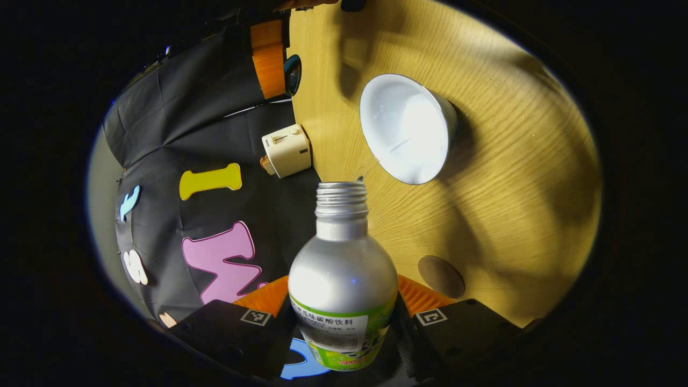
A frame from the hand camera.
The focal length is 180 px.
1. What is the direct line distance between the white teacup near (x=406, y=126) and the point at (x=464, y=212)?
Roughly 4.1 inches.
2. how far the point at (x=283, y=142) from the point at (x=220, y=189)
Roughly 12.6 inches in a straight line.
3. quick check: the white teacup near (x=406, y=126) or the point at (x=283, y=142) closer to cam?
That's the white teacup near (x=406, y=126).
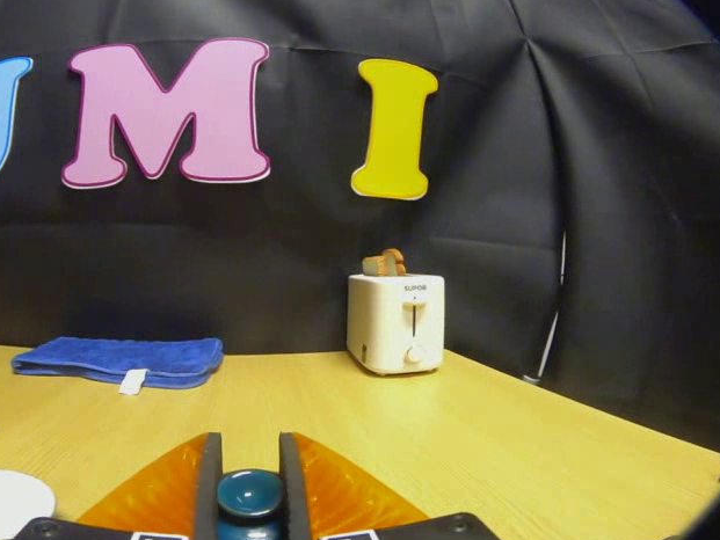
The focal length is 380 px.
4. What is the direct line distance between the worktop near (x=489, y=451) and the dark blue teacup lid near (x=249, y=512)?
Roughly 12.0 inches.
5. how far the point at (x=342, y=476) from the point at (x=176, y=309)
Roughly 24.9 inches in a straight line.
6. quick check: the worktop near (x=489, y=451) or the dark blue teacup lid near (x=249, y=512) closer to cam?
That's the dark blue teacup lid.
